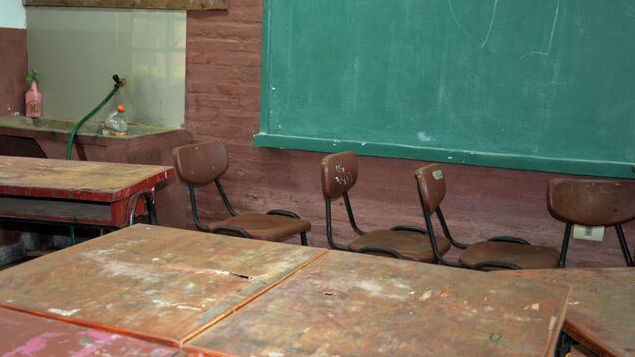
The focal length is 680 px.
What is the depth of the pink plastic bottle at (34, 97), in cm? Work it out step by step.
Endpoints: (33, 80), (33, 118)
True size ≈ 25.0 cm
Size in the image = 118 − 80 = 38 px
Depth = focal length × true size ÷ size in the image = 680 × 25.0 ÷ 38 = 447.4 cm
